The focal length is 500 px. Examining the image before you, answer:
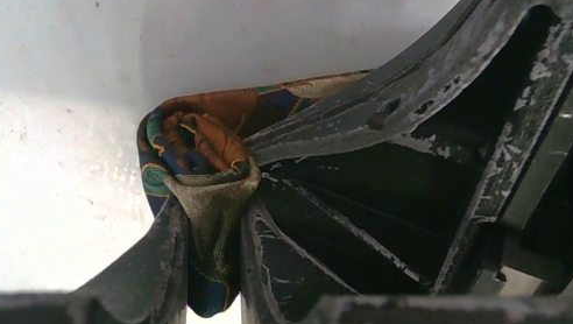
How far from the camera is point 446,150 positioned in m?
0.102

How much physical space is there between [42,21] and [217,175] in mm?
78

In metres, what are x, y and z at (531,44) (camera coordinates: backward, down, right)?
(-0.081, -0.018, 0.037)

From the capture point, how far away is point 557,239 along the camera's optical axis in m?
0.099

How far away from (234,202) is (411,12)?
0.341ft

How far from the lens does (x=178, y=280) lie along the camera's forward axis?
8.3 centimetres

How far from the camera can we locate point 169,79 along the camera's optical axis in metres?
0.169

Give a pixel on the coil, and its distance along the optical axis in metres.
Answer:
(193, 141), 0.147 metres

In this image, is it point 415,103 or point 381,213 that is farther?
point 381,213

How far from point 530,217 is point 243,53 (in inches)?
4.16

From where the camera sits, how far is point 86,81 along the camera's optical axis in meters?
0.161

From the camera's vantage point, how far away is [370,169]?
0.413 feet

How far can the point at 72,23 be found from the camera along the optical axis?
15.2 cm

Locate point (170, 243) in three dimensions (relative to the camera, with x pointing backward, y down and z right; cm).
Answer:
(-10.0, 1.6, -2.4)

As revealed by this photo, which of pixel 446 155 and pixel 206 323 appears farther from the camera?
pixel 206 323

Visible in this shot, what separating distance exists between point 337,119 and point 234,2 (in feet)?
0.213

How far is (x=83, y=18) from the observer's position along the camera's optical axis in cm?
15.2

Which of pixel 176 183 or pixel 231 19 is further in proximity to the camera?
pixel 231 19
